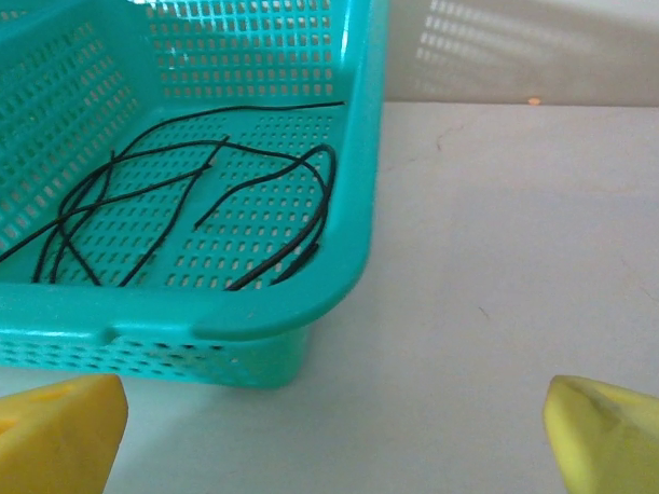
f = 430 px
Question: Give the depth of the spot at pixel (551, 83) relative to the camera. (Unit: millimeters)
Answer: 404 millimeters from the camera.

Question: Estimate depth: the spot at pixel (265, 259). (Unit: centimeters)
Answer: Looks like 25.7 centimeters.

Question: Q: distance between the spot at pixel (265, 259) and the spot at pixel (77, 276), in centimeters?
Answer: That's roughly 11.7 centimeters.

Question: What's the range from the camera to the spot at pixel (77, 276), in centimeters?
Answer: Roughly 25.8 centimeters from the viewpoint.

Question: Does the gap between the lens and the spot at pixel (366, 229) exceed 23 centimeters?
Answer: no

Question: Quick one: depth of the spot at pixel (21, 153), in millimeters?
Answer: The camera is 282 millimeters from the spot at pixel (21, 153).

